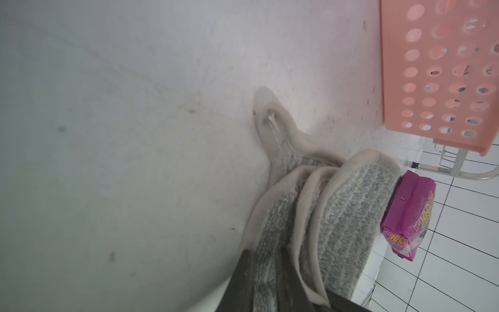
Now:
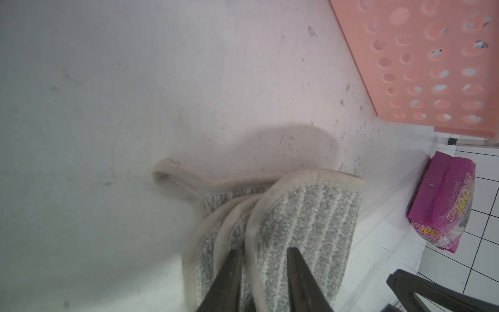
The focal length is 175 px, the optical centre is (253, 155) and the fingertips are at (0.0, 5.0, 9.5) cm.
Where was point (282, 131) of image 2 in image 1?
[329, 112]
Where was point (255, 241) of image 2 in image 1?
[323, 209]
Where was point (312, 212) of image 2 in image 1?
[365, 191]
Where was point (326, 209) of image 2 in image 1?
[375, 190]
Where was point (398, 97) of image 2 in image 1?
[411, 106]
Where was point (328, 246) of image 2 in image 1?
[365, 228]
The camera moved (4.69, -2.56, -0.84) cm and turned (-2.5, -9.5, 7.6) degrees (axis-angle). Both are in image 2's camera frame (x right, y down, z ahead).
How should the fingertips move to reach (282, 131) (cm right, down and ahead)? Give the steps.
In image 1: (329, 112)
Lens distortion: small
Without the rotation = (329, 112) rotated by (2.5, 9.5, -7.6) degrees = (360, 87)
Parallax in x = 360 − 282 = 78 px
Pixels from centre = 360 − 253 = 107 px
Depth = (focal length × move right − pixels from centre × move ahead) ÷ parallax = (175 × 4.69 − 107 × (-0.84)) ÷ 78 = (820.75 − (-89.88)) ÷ 78 = 910.63 ÷ 78 = 11.7 cm
Right of the camera = (x − centre x) × depth ÷ focal length = (282 − 253) × 11.7 ÷ 175 = 1.9 cm
Down from the camera = (y − centre y) × depth ÷ focal length = (131 − 155) × 11.7 ÷ 175 = -1.6 cm
Offset = (right, down, depth) − fingertips = (1.9, -1.6, 11.7) − (0.0, 5.0, 9.5) = (1.9, -6.6, 2.2) cm
Would the fingertips close on that exact spot? no
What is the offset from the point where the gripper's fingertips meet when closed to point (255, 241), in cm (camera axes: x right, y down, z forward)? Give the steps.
In image 1: (323, 209)
Lens distortion: small
Without the rotation = (323, 209) rotated by (2.5, 9.5, -7.6) degrees = (365, 193)
Parallax in x = 365 − 255 = 110 px
Pixels from centre = 365 − 253 = 112 px
Depth = (focal length × move right − pixels from centre × move ahead) ÷ parallax = (175 × 4.69 − 112 × (-0.84)) ÷ 110 = (820.75 − (-94.08)) ÷ 110 = 914.83 ÷ 110 = 8.3 cm
Right of the camera ≈ 0.1 cm
Down from the camera ≈ 3.8 cm
Offset = (right, down, depth) − fingertips = (0.1, 3.8, 8.3) − (0.0, 5.0, 9.5) = (0.1, -1.2, -1.2) cm
Would the fingertips close on that exact spot? maybe
